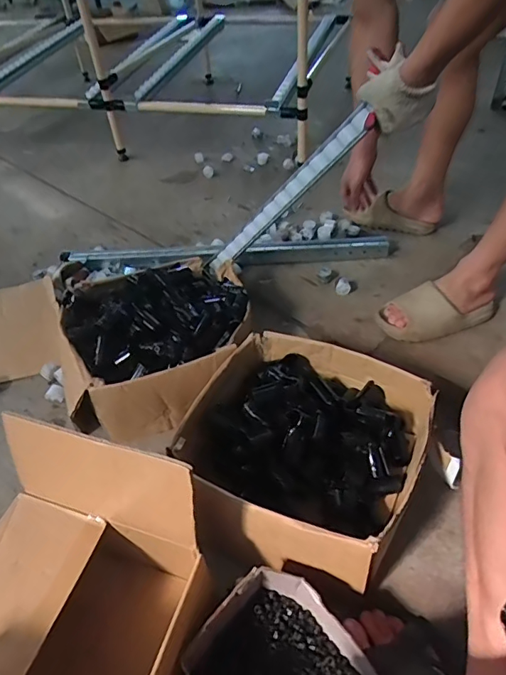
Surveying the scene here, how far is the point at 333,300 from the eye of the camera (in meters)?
1.086

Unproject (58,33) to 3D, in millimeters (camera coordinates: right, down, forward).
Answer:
(-855, -1336, 2126)

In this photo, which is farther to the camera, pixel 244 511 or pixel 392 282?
pixel 392 282

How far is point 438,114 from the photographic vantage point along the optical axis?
876mm

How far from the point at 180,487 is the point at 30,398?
1.880 ft

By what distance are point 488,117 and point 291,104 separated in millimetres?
750

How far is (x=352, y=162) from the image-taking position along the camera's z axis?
0.997m

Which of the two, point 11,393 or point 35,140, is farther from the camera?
point 35,140

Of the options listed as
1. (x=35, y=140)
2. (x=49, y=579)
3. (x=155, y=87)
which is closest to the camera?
(x=49, y=579)

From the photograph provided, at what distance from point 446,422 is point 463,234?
664mm

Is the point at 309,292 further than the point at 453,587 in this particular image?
Yes

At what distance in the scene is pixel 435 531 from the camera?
2.335 feet

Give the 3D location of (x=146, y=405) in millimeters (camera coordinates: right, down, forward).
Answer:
(-184, 117, 836)

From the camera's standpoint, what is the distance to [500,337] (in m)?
1.004

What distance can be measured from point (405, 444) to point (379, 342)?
0.286 meters

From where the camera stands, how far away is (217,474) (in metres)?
0.734

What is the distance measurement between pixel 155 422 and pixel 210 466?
17.4 centimetres

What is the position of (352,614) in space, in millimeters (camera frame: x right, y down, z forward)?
(131, 366, 639)

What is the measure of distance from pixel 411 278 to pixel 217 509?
2.359 ft

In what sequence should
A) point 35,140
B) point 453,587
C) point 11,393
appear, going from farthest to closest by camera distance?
point 35,140
point 11,393
point 453,587

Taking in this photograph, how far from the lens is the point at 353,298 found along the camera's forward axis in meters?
1.096

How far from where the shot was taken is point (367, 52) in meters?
0.791

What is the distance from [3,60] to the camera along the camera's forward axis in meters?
2.170
